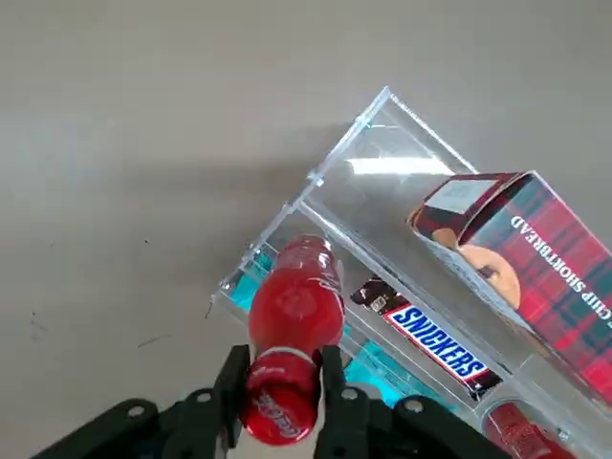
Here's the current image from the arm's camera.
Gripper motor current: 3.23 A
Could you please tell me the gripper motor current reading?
3.23 A

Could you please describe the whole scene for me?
A black gripper is at the cap end of a bottle with red packaging, which rests over the edge of a clear plastic container on a plain greyish surface. The container also holds a Snickers bar, a red tartan shortbread box and another red item at the lower right. Some bright blue pieces can be seen through the clear plastic.

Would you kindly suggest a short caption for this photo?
Robot gripper with snacks and a drink

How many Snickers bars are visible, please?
One

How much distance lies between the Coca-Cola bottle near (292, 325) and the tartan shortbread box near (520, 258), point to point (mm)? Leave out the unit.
95

